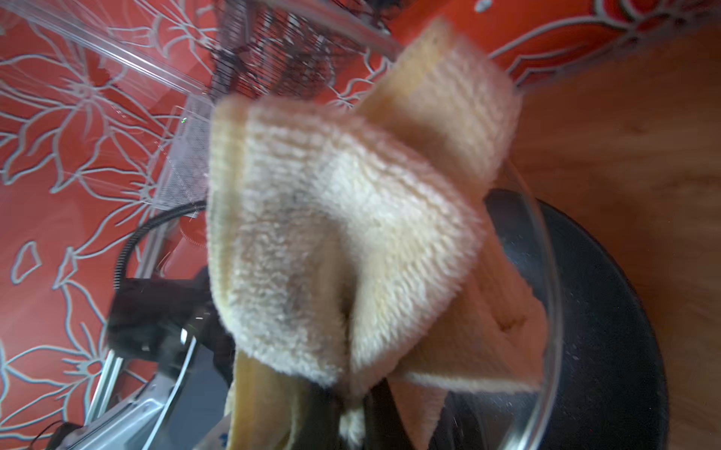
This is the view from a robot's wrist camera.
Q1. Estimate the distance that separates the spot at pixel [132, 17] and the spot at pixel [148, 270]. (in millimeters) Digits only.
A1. 526

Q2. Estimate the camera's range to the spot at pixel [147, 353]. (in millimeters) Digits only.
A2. 217

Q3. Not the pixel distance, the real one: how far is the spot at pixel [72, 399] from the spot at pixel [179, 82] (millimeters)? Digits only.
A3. 755

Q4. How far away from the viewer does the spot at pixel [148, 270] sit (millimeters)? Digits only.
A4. 645

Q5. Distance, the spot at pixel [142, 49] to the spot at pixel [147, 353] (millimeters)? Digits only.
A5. 700

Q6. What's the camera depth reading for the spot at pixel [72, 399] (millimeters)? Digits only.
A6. 580

